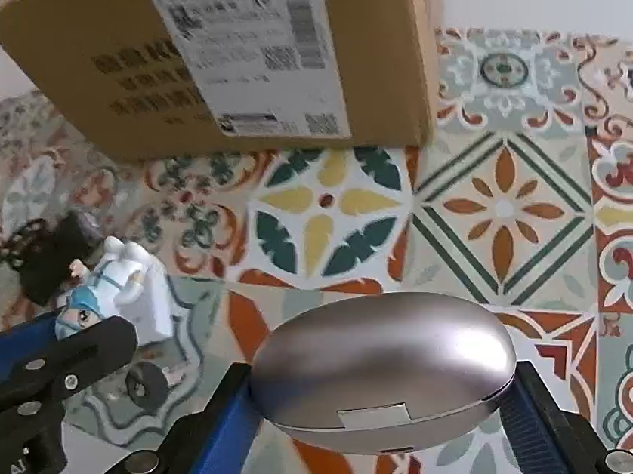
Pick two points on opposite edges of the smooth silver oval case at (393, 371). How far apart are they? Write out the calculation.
Real size ≈ 5.9 cm
Edge pixels: (250, 385), (515, 360)
Size in the image = √((515 − 250)² + (385 − 360)²) = 266 px
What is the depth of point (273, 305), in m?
0.22
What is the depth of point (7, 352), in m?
0.13
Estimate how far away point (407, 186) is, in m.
0.24
